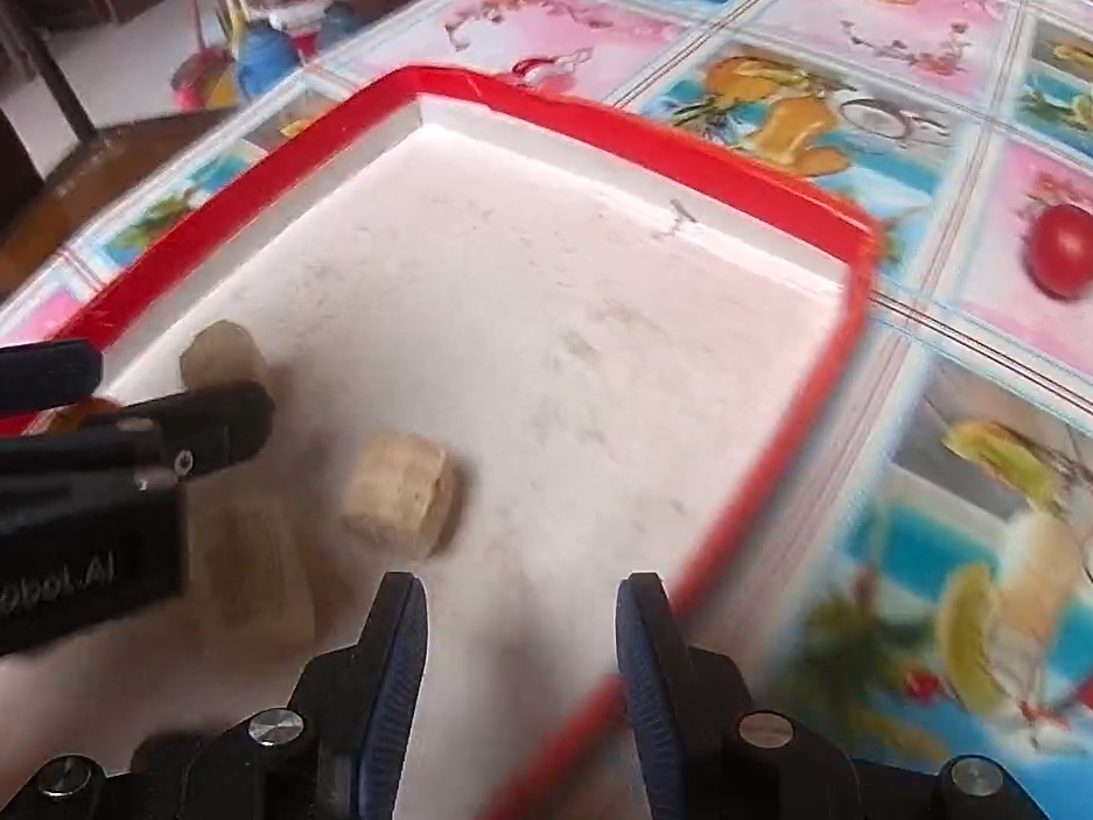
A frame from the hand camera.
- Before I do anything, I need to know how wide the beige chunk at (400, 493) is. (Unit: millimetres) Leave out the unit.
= 24
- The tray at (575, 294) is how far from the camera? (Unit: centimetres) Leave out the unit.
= 21.3
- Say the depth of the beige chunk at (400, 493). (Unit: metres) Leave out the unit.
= 0.159
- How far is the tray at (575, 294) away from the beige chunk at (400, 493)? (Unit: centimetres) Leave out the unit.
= 8.8
